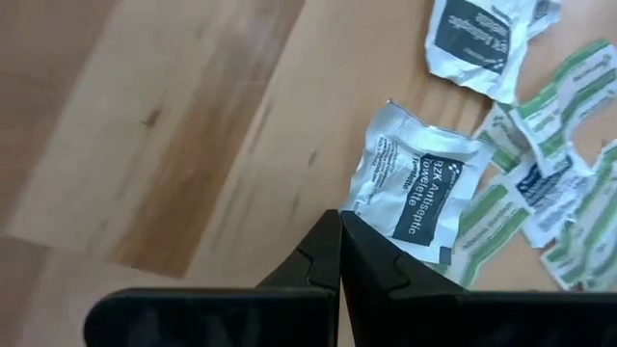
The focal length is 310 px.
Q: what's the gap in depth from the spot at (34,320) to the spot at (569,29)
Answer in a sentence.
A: Relative to the spot at (34,320), the spot at (569,29) is further back by 6.4 centimetres.
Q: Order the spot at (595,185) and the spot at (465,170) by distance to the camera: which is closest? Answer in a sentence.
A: Between the spot at (595,185) and the spot at (465,170), the lens is nearest to the spot at (465,170).
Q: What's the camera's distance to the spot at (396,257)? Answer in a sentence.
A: Measured from the camera, the spot at (396,257) is 7.2 centimetres away.
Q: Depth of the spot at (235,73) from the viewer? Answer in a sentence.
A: Seen from the camera, the spot at (235,73) lies at a depth of 8.9 centimetres.
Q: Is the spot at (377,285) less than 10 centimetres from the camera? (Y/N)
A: Y
